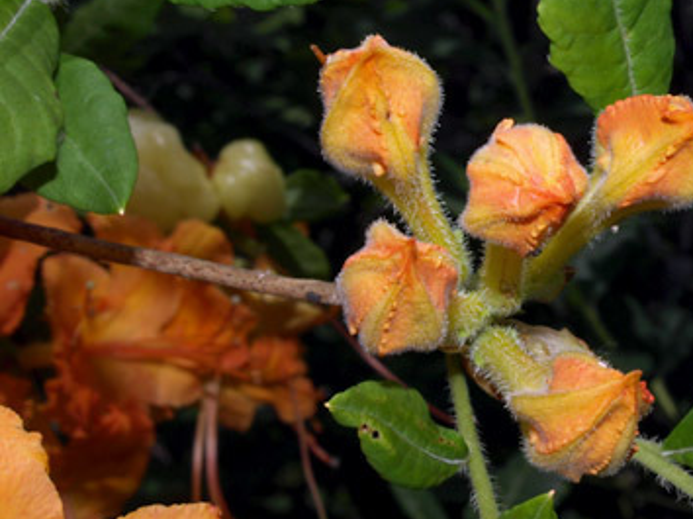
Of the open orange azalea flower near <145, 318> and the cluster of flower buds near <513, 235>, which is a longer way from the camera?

open orange azalea flower

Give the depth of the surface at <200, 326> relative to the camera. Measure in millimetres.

297

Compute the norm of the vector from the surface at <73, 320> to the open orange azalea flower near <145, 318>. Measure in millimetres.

13

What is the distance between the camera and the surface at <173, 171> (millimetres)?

290

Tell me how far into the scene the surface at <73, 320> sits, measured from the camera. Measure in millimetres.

286

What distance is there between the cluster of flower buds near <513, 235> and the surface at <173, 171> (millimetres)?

93

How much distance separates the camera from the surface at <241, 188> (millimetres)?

295

